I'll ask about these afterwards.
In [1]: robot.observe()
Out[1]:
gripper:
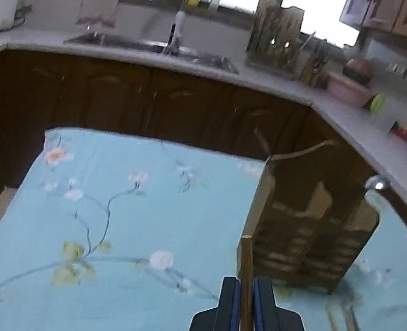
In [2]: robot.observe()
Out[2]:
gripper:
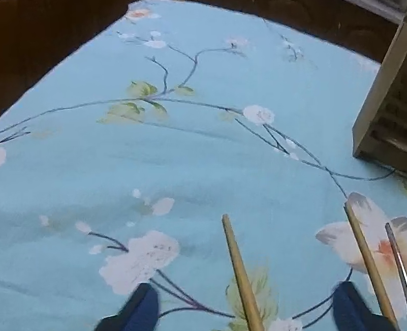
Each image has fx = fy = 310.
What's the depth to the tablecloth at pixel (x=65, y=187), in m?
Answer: Approximately 0.19 m.
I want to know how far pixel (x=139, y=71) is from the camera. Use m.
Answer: Approximately 0.31 m.
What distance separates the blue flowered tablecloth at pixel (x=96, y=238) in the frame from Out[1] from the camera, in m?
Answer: Approximately 0.38 m.
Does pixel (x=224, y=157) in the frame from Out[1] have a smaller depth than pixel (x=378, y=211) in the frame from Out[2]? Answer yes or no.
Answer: No.
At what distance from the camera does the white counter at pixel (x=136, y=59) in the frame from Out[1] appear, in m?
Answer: Approximately 1.24 m.
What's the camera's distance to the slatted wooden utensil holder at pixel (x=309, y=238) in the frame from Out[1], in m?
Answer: Approximately 0.35 m.
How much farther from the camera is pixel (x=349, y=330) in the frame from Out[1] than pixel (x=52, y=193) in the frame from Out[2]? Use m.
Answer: 0.14 m.
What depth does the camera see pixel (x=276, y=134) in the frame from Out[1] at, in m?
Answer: Approximately 1.43 m.
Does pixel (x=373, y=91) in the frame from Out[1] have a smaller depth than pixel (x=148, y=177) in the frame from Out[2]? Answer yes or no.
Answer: No.
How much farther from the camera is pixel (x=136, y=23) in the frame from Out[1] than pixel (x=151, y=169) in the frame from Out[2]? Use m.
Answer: 1.45 m.
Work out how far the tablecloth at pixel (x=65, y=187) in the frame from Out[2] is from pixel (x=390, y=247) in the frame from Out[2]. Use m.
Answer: Approximately 0.23 m.
